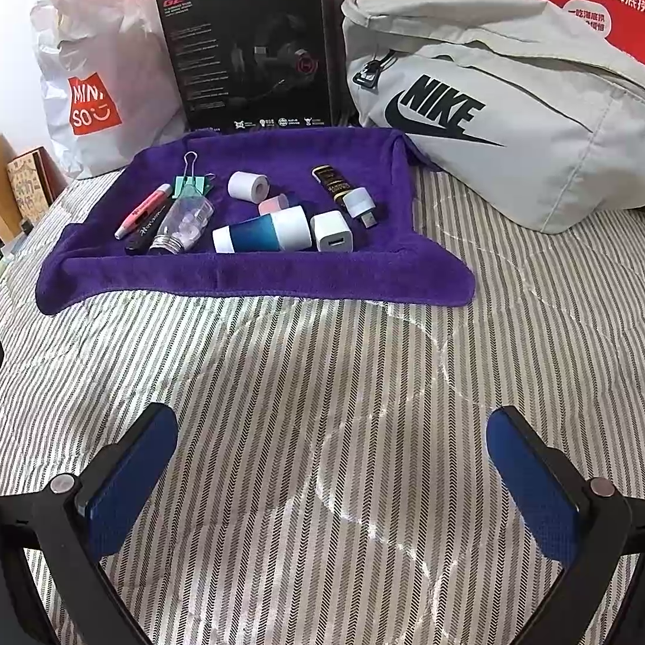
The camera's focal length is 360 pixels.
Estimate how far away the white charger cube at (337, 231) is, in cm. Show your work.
Physical span ≈ 2.9 cm
Opposite edges: (314, 238), (350, 228)
Span in the image = √((350 - 314)² + (238 - 228)²) = 37 px
Depth = focal length · physical span / span in the image = 360 · 2.9 / 37 = 28.2 cm
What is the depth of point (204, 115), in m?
0.444
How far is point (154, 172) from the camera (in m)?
0.401
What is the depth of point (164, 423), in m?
0.097
